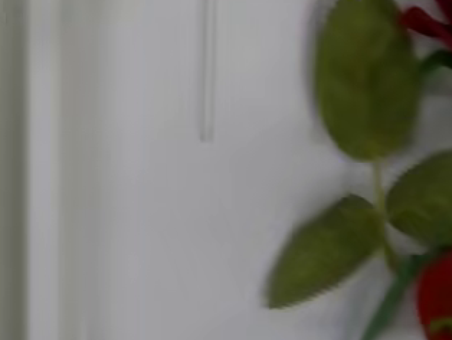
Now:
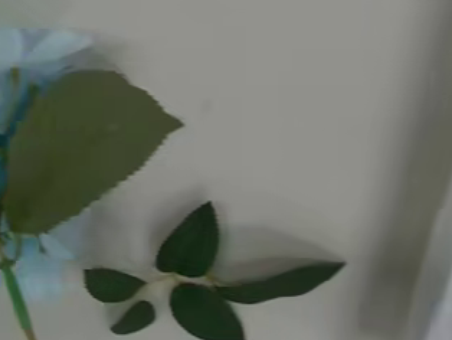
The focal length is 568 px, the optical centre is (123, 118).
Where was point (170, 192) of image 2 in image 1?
out of view
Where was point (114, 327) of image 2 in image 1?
out of view
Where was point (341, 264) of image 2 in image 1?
out of view
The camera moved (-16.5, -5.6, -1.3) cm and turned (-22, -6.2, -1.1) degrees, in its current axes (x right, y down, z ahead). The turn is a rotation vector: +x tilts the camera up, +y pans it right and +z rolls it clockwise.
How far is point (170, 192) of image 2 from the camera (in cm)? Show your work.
In image 1: out of view, so can't triangulate
Estimated depth ~ 32.5 cm
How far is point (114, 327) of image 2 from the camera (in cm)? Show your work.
In image 1: out of view, so can't triangulate
Estimated depth ~ 37.8 cm
